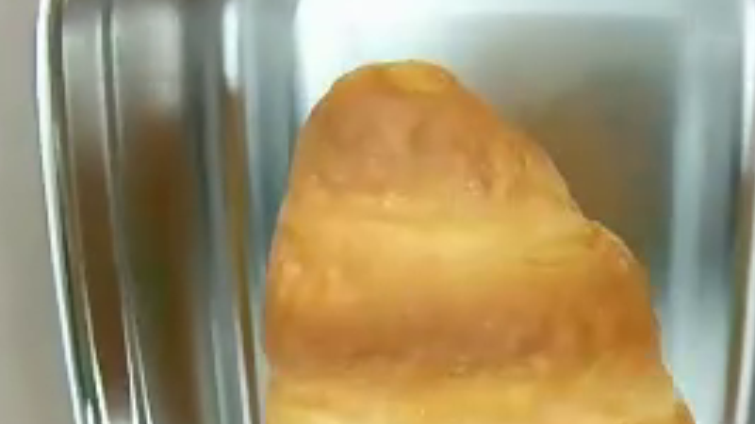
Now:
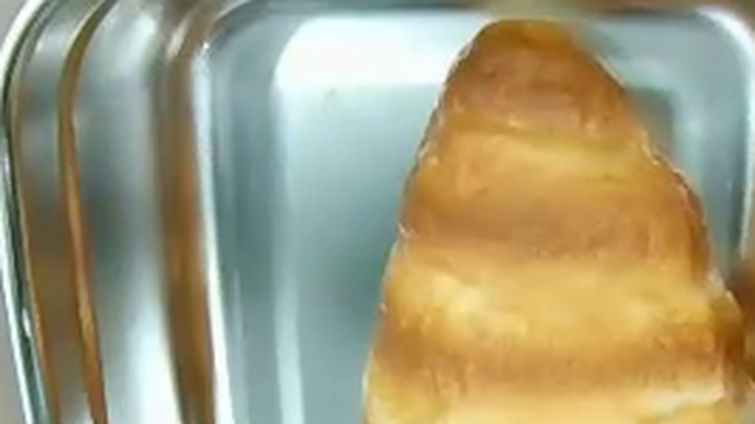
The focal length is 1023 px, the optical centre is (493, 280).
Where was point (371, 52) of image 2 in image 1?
out of view
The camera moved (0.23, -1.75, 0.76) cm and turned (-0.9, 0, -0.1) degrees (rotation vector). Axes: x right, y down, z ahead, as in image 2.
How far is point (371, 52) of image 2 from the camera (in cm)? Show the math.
Match in image 1: out of view, so can't triangulate
Depth: about 17.6 cm
